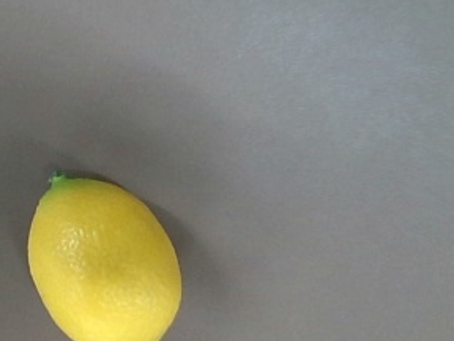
Estimate the distance from the camera to the lemon near (106,266).
A) 26 centimetres B) 14 centimetres
Answer: A
Across, is the lemon near (106,266) bigger than 10 centimetres?
A) No B) Yes
Answer: A
